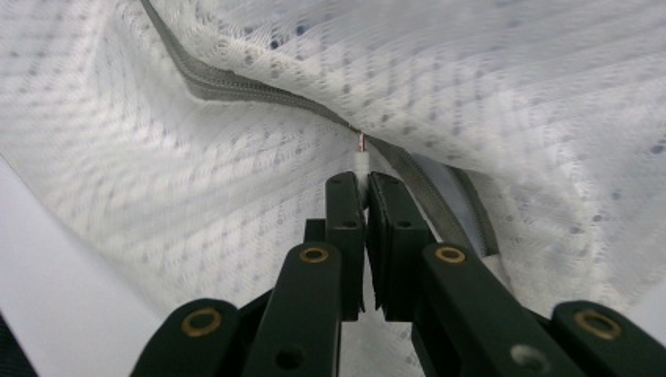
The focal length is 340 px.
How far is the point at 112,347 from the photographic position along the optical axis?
0.130 meters

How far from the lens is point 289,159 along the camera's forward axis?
0.133 metres

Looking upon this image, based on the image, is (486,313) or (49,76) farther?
(49,76)

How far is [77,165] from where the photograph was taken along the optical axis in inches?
5.14

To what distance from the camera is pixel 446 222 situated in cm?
12.9

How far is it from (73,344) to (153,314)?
0.035m

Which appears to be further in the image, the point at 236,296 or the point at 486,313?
the point at 236,296

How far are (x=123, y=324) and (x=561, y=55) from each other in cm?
20.3

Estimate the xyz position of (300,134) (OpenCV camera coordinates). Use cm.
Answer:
(-1.2, -2.1, 13.4)

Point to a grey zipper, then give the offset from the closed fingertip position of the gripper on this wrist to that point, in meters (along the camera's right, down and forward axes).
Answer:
[236,84], offset (-0.045, -0.046, 0.017)

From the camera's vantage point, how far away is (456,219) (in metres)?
0.130

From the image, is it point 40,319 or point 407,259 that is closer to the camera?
point 407,259

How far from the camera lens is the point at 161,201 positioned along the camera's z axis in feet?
0.417

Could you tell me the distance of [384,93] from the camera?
127mm

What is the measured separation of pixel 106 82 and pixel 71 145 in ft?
0.093

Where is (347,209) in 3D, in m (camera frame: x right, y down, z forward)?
(0.004, 0.006, 0.087)

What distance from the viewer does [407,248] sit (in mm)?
79

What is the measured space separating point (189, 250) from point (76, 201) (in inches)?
1.87
